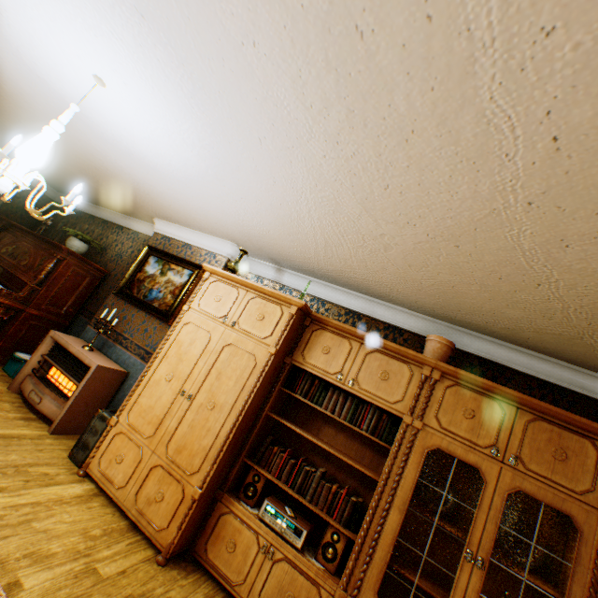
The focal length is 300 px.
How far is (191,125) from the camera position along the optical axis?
7.88ft

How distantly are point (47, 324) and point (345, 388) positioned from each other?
5.15m

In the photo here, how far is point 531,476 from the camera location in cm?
227

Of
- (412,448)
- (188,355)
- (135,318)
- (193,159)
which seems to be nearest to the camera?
(412,448)

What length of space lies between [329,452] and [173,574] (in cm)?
164

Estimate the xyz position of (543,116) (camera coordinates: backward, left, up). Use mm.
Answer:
(-1221, -998, 746)

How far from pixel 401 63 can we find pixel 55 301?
19.6 ft

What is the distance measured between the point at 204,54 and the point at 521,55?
160 centimetres

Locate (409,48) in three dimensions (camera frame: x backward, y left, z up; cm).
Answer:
(-123, -46, 103)

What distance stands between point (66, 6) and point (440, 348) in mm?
3892

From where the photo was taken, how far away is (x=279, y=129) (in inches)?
77.9

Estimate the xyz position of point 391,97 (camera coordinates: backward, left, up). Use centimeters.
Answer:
(-145, -45, 97)

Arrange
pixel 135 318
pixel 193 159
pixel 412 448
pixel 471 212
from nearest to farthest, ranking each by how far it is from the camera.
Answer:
pixel 471 212
pixel 412 448
pixel 193 159
pixel 135 318

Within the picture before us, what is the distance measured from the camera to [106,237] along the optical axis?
624 cm

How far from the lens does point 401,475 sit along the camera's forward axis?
2.51m

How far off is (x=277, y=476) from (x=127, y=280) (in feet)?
12.8

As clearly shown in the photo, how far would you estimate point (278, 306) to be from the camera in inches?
127

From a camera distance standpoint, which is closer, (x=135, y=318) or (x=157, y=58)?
(x=157, y=58)

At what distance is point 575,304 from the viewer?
2131 millimetres

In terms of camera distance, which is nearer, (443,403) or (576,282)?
(576,282)

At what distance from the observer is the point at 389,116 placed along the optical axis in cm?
154

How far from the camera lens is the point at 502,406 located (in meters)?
2.50

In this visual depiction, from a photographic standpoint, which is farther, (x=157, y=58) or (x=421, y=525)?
(x=421, y=525)
